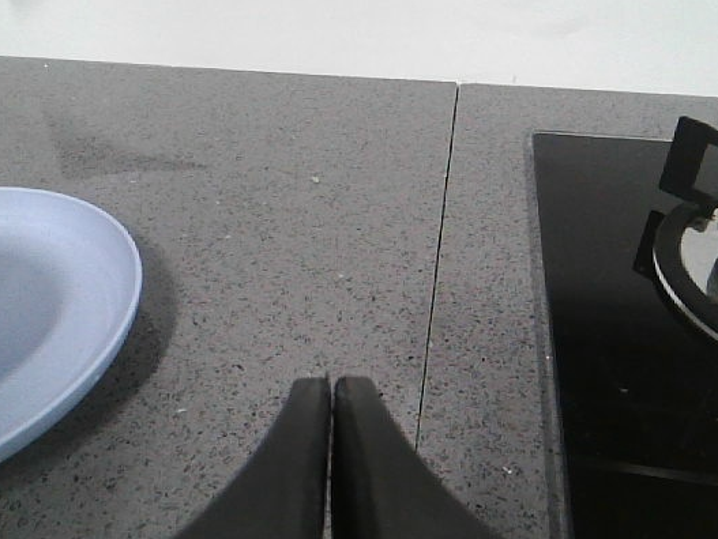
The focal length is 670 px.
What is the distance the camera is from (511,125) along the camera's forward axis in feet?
1.843

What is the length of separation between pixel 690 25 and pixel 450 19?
7.70 inches

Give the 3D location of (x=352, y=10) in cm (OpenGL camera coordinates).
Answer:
(-0.5, 23.4, -60.4)

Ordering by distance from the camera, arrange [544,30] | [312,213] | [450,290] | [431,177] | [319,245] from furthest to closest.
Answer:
[544,30]
[431,177]
[312,213]
[319,245]
[450,290]

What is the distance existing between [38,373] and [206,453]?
0.091 m

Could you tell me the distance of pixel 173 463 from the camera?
0.930 feet

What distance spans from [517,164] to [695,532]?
310 mm

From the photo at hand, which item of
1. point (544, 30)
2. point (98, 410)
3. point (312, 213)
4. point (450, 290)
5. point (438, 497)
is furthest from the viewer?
point (544, 30)

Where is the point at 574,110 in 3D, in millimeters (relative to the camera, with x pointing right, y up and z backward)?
(184, 136, -582)

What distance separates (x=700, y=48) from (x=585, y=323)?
0.356 meters

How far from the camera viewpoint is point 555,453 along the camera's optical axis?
293mm

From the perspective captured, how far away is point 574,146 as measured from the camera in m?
0.510

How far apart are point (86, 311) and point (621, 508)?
26.0cm

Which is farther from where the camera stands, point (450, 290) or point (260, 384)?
point (450, 290)

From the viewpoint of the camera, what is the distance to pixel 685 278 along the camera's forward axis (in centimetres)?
36.0

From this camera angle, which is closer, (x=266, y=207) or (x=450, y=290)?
(x=450, y=290)

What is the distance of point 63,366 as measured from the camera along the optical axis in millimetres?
311

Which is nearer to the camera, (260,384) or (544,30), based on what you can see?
(260,384)

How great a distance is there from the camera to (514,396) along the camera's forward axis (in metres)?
0.322

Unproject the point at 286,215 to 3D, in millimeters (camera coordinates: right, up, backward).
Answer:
(-47, 36, -442)

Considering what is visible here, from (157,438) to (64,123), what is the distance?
358mm

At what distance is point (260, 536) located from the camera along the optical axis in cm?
7.0

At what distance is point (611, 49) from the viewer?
1.940ft
